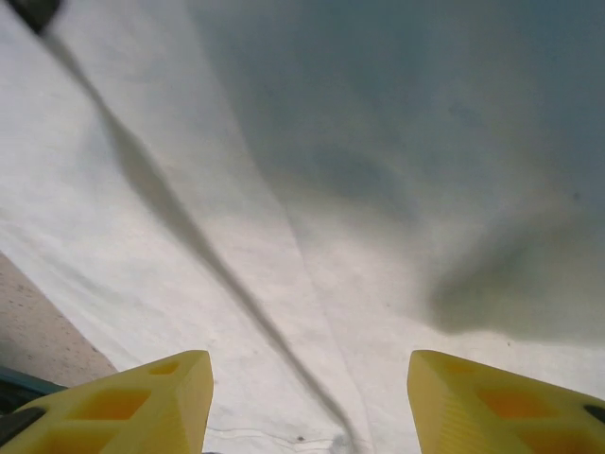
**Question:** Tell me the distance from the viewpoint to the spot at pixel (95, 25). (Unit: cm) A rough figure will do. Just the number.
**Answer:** 9

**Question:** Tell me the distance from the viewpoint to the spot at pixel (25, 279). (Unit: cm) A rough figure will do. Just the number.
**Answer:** 20

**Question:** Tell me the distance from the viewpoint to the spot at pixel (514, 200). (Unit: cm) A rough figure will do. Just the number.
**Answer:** 8

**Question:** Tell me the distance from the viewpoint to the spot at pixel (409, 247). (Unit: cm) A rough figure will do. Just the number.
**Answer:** 9

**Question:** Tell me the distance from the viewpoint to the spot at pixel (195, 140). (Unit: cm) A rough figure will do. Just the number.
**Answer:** 10

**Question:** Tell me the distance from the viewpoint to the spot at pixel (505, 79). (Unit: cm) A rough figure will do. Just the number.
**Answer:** 7

